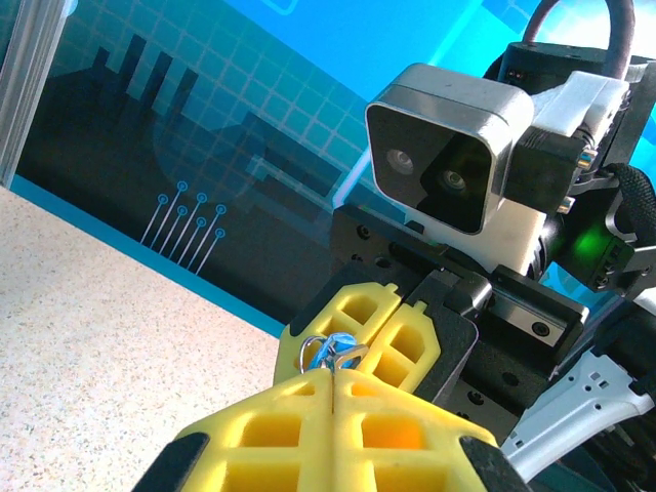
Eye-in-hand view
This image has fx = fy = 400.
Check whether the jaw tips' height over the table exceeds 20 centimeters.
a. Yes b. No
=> a.
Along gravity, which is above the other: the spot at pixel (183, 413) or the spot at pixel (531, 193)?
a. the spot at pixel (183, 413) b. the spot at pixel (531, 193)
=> b.
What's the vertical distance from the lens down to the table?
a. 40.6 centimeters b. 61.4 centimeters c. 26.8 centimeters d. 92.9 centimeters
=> a.
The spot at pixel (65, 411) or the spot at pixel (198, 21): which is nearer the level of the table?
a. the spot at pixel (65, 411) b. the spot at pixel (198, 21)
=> a.
